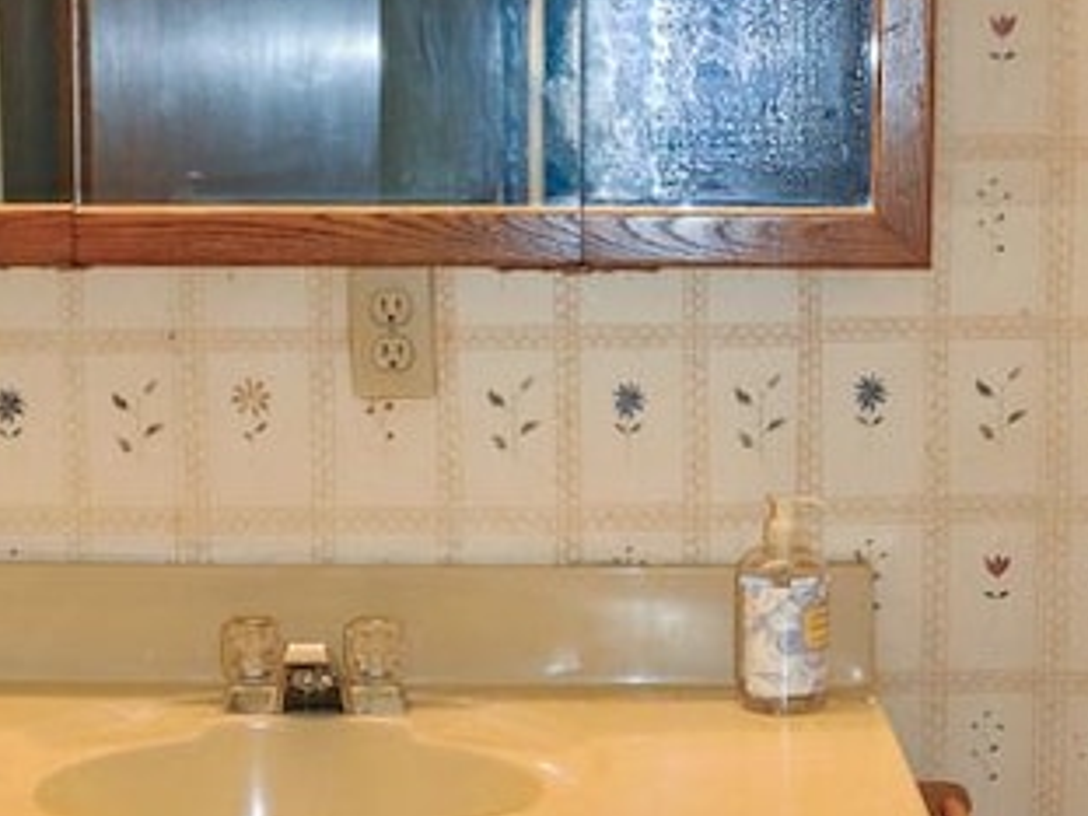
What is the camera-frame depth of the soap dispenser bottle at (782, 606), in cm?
229.3
